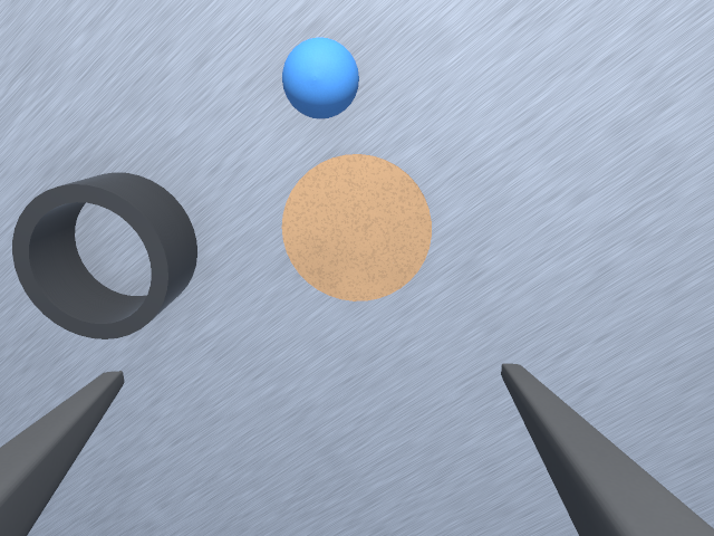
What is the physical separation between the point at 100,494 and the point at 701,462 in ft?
1.485

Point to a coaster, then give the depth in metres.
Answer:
(356, 228), 0.342 metres

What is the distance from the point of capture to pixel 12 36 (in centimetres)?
32.5

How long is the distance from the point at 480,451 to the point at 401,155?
219 millimetres

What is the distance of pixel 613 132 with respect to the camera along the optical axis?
1.037 feet

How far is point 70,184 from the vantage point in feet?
0.988

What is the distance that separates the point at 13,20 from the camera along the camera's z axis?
1.057 ft

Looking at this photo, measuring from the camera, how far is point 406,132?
0.325 m

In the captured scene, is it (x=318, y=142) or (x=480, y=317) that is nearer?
(x=318, y=142)

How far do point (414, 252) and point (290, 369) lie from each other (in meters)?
0.123

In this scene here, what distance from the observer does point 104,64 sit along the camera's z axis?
32.6 centimetres

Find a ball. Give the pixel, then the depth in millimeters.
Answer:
[320,78], 279 millimeters

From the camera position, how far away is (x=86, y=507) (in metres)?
0.436

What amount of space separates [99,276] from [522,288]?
0.944 ft

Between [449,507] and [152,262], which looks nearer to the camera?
[152,262]

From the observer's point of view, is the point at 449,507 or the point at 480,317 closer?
the point at 480,317

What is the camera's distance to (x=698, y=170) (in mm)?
319

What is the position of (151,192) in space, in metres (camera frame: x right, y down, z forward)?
(-0.128, -0.047, 0.330)

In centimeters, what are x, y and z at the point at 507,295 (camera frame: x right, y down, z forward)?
(9.8, 1.8, 35.2)
